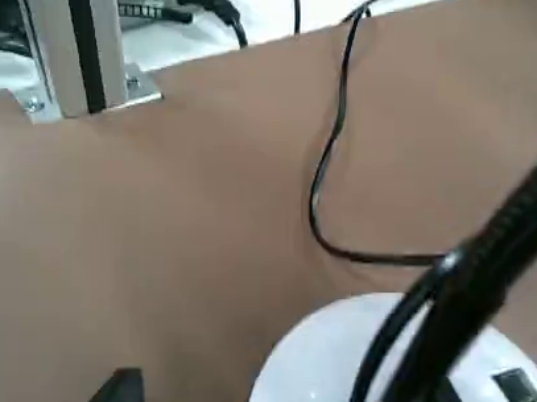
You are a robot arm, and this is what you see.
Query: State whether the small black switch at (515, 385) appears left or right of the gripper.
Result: right
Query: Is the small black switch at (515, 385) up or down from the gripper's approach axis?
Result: down
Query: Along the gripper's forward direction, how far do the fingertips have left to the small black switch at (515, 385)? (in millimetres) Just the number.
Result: 58
